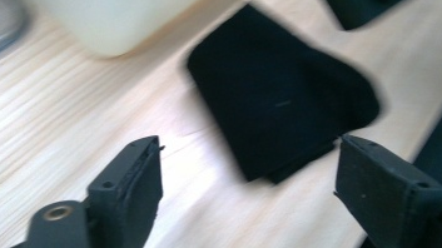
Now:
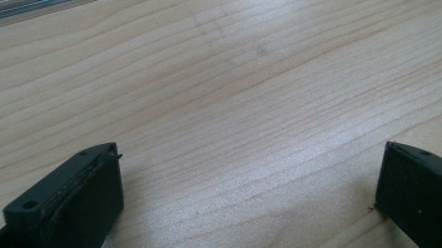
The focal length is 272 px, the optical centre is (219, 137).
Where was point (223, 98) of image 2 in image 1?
out of view
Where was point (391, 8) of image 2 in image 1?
[32, 137]
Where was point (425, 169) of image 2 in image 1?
on the gripper
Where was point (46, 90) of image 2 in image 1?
out of view
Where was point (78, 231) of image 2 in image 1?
on the gripper
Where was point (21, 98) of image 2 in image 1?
out of view
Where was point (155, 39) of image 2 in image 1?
out of view
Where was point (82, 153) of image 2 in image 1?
on the gripper
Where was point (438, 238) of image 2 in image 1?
on the gripper
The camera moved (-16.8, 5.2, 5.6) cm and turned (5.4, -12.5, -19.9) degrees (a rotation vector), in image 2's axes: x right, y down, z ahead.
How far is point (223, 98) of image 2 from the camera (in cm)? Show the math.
Same point in image 1: out of view, so can't triangulate
Depth ≈ 11.7 cm
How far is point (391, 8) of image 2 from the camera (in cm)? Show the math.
Same point in image 1: (32, 137)
Lens distortion: small
With the camera's turn undone = (32, 137) rotated by (-5.4, 12.5, 19.9) degrees = (114, 114)
Parallax in x = 114 - 391 = -277 px
Pixels from centre = 114 - 219 = -105 px
Depth = (focal length · move right - pixels from centre · move ahead) / parallax = (272 · (-16.8) - (-105) · 5.6) / (-277) = (-4569.6 - (-588)) / (-277) = -3981.6 / (-277) = 14.4 cm
